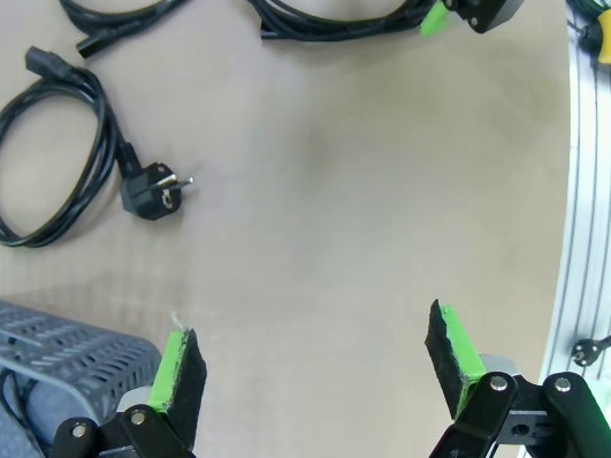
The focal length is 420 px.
In this image, the depth of point (266,314) is roughly 29.9 cm.
Point (345,452) is at a depth of 29.7 cm.
The depth of point (153,333) is 30.2 cm.
